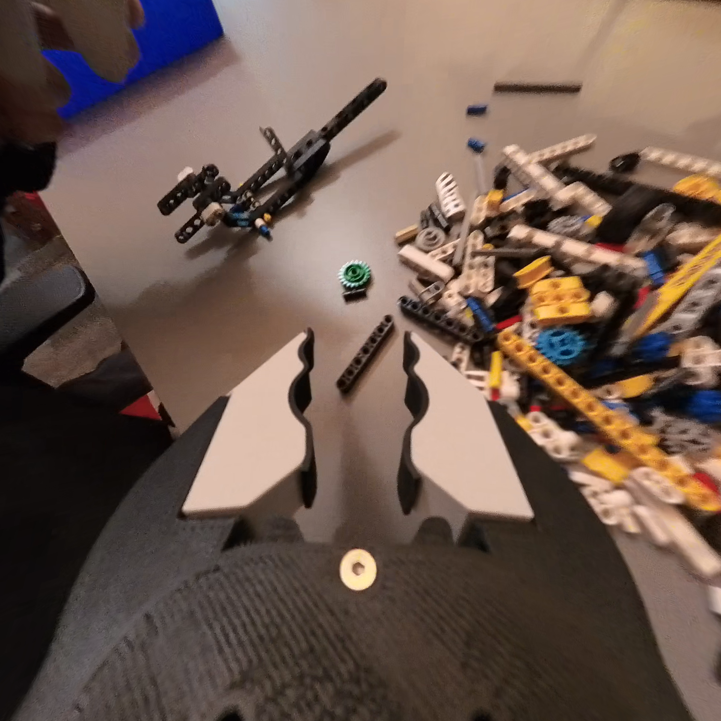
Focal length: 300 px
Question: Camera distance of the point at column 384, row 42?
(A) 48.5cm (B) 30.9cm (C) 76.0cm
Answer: B

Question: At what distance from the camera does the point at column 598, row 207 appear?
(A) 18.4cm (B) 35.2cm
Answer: A

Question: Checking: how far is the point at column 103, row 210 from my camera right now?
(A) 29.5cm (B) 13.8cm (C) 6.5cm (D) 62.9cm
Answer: A

